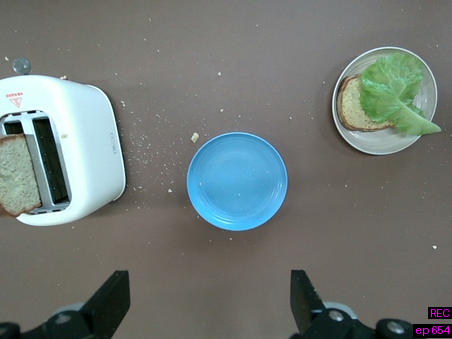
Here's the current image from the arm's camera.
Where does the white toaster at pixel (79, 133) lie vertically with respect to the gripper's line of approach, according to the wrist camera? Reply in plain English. The white toaster at pixel (79, 133) is 0.098 metres up.
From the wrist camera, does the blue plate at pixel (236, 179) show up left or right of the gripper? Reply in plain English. Easy: right.
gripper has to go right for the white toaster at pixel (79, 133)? No
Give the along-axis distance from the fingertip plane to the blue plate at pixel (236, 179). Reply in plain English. Looks like 0.395 metres.
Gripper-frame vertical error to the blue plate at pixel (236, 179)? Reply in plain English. Looks like 0.013 metres up.
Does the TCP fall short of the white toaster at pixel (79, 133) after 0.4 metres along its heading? No
